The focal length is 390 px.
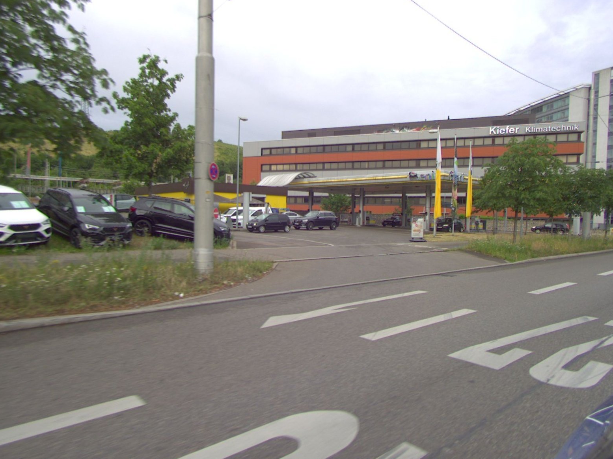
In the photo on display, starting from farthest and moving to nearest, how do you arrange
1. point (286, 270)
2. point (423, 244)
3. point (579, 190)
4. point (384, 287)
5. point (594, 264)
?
1. point (579, 190)
2. point (423, 244)
3. point (594, 264)
4. point (286, 270)
5. point (384, 287)

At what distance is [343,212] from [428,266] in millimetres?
54321

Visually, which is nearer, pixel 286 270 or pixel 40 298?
pixel 40 298

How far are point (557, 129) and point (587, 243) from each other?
62.0 meters

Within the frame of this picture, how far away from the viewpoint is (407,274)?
11.8 m

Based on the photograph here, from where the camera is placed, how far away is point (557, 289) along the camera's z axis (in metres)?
9.71

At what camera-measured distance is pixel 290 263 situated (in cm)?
1238

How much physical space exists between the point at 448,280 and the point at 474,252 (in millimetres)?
9240

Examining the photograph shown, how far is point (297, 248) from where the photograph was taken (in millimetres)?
16121

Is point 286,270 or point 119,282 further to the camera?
point 286,270

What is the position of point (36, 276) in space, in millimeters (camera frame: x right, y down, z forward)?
(-4654, 785, 6496)

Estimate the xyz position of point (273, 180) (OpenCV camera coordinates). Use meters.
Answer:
(-4.26, -6.02, 49.84)

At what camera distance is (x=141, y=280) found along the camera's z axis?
7.45m

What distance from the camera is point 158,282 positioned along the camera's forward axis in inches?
302

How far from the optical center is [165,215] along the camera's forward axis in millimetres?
15486

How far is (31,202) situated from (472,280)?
45.6 feet

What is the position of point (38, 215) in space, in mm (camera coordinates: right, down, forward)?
(-8337, -410, 11684)

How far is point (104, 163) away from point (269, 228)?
13.2 m

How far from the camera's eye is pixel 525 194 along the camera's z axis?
19.7 meters

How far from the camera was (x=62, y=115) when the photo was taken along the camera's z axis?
21.2 ft

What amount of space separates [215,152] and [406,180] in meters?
33.2

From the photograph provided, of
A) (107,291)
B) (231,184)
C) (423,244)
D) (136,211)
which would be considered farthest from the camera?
(231,184)

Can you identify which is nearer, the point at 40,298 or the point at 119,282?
the point at 40,298
